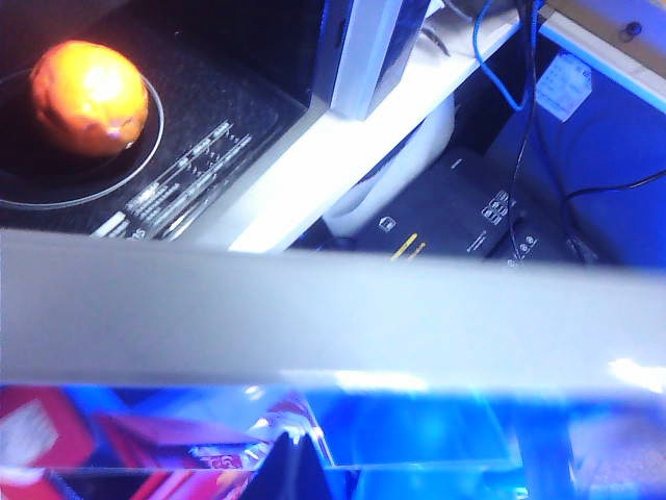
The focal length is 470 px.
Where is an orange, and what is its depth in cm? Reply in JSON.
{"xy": [88, 91], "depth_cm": 30.8}
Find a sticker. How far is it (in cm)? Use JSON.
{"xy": [565, 83], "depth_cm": 68.7}
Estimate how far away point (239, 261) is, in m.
0.109
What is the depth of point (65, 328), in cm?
9.6
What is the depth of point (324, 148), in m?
0.461
